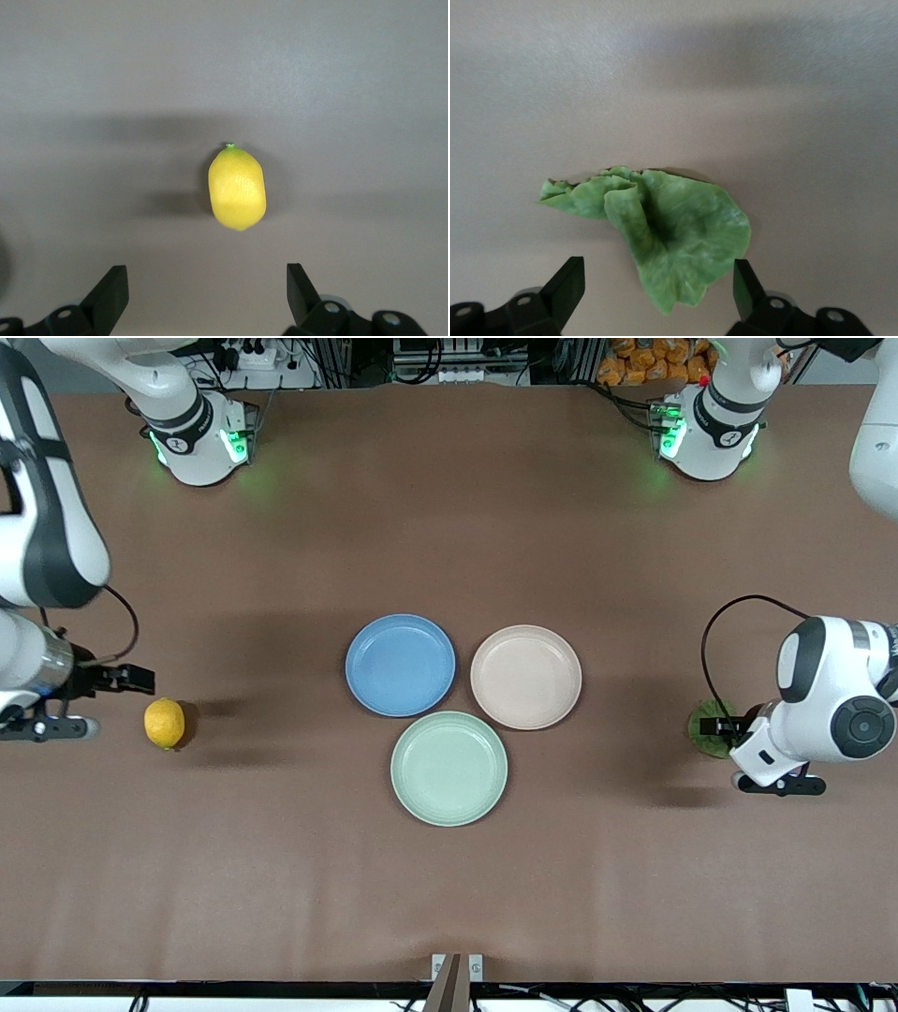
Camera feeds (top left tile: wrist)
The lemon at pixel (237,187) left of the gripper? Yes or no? No.
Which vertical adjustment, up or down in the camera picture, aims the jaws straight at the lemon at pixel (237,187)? Up.
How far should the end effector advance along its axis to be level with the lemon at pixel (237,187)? 103 mm.
